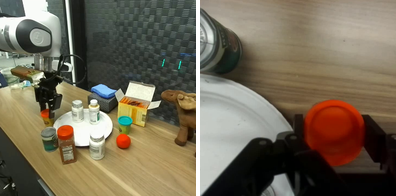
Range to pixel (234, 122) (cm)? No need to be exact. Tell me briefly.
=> 21 cm from the camera.
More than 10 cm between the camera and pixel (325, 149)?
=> yes
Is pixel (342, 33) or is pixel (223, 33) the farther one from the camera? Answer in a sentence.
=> My answer is pixel (342, 33).
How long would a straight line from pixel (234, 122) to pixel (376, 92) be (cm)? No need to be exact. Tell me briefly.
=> Straight line: 15 cm.
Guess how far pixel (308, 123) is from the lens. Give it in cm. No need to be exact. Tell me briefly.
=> Approximately 16 cm.
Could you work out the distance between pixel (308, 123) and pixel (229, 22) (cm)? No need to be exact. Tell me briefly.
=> Around 13 cm, point to point.
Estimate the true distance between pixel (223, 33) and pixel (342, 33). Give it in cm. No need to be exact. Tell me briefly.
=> Estimated: 11 cm.
